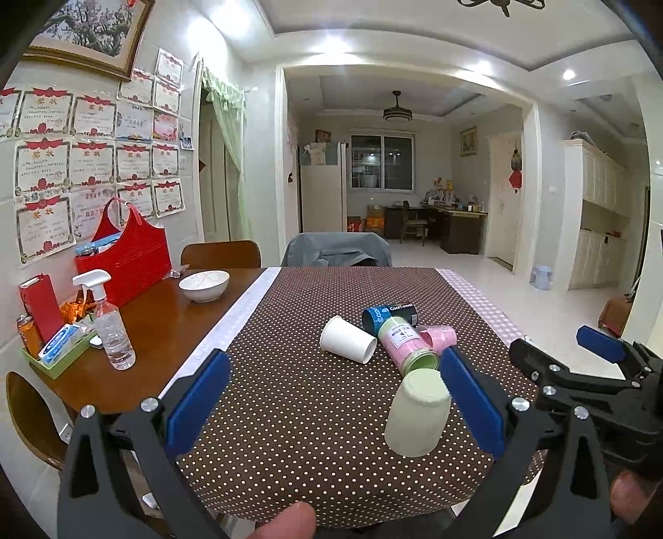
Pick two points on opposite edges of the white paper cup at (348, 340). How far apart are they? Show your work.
True size ≈ 6.1 cm
Opposite edges: (339, 355), (356, 327)
Apparent size = √((356 − 339)² + (355 − 327)²) = 33 px
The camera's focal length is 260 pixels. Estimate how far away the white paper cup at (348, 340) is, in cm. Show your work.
Depth = focal length × true size / apparent size = 260 × 6.1 / 33 = 48.1 cm
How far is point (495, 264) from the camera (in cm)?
335.1
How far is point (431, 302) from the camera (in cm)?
68.0
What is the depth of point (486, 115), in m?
3.096
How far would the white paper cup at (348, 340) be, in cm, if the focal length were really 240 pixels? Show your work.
Depth = focal length × true size / apparent size = 240 × 6.1 / 33 = 44.4 cm
